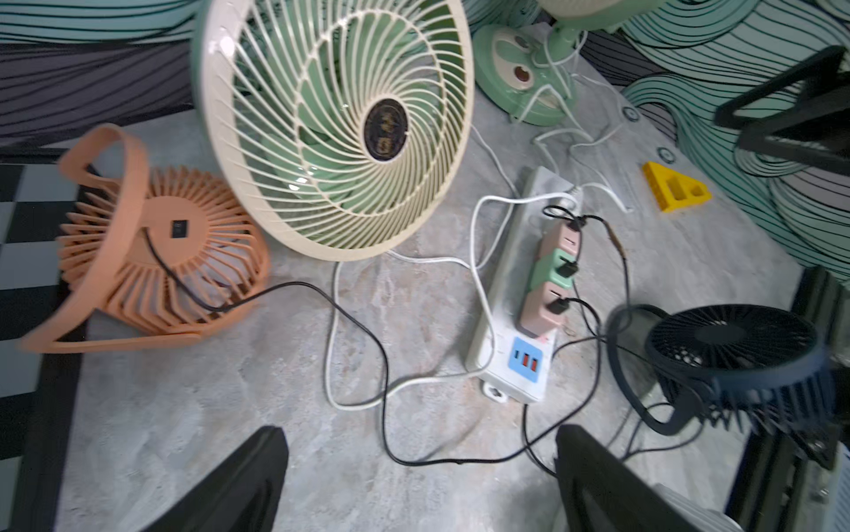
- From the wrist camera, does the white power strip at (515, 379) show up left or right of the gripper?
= right
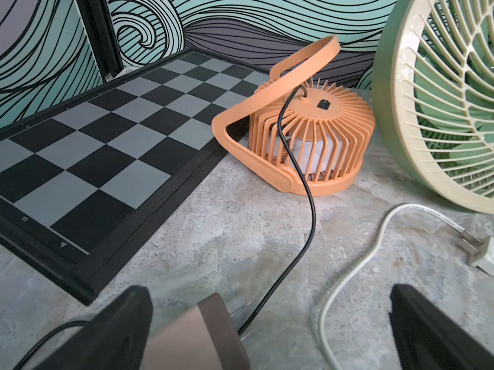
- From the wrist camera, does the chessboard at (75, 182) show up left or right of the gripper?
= left
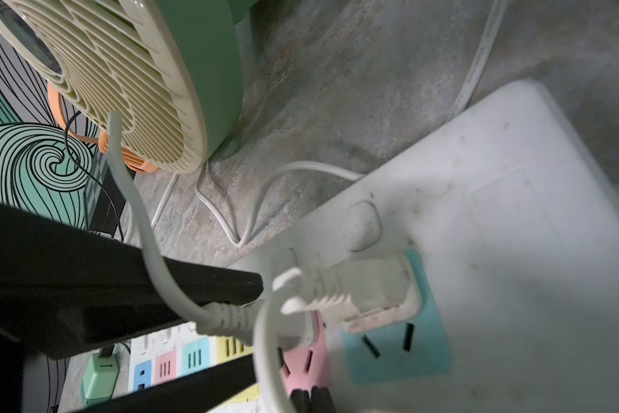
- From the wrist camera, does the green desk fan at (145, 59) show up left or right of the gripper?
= left
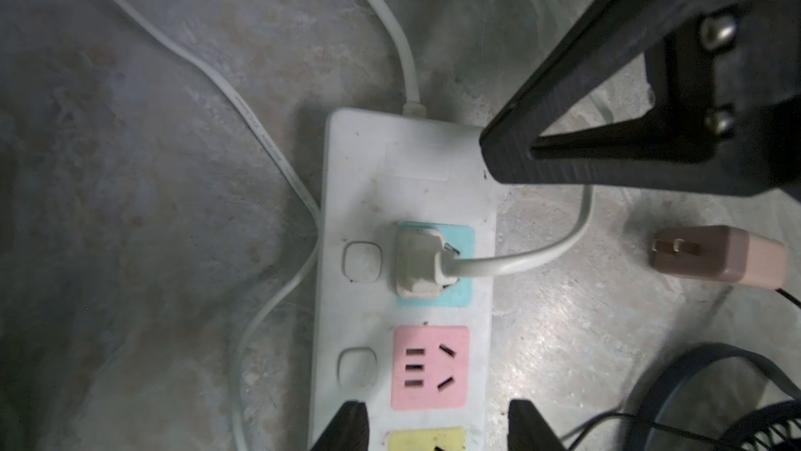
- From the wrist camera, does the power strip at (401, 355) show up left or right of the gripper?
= left
